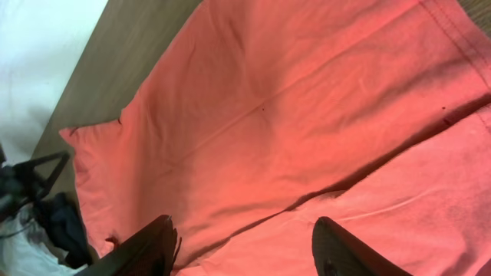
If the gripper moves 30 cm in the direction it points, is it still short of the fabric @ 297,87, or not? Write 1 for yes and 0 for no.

0

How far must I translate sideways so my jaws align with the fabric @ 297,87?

2.0 in right, approximately.

